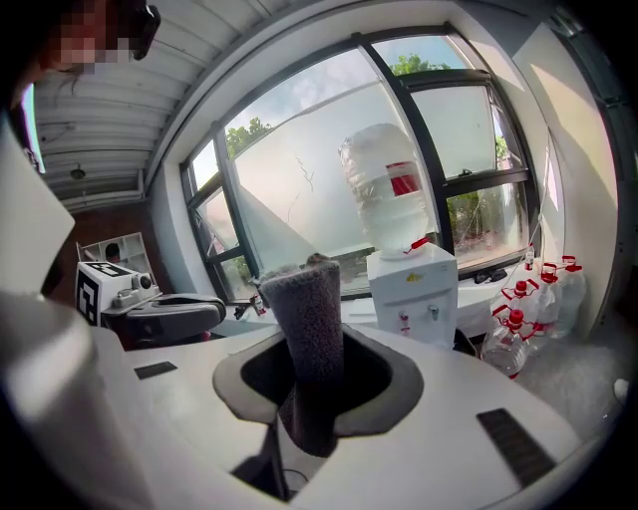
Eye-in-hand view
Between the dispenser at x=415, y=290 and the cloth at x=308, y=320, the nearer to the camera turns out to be the cloth.
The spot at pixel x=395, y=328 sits 51.1 cm from the camera.
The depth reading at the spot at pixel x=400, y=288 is 45.6 cm.
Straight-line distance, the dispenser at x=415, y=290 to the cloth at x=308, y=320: 50.1 cm.
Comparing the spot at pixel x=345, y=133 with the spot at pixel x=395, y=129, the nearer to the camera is the spot at pixel x=395, y=129.
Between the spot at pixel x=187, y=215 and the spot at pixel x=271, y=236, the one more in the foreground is the spot at pixel x=271, y=236.
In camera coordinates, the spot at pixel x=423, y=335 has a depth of 49.7 cm.
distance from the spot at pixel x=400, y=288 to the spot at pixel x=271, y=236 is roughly 124.2 cm
